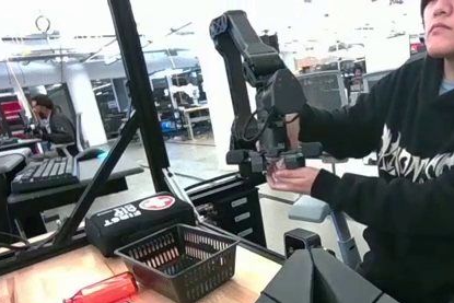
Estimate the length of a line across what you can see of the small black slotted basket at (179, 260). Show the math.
Physical size ≈ 14.5 cm
Edges: (140, 282), (236, 241)
Size in pixels = √((236 - 140)² + (282 - 241)²) = 104 px
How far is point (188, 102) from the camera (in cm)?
396.5
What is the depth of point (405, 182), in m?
0.553
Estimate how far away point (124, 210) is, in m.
0.675
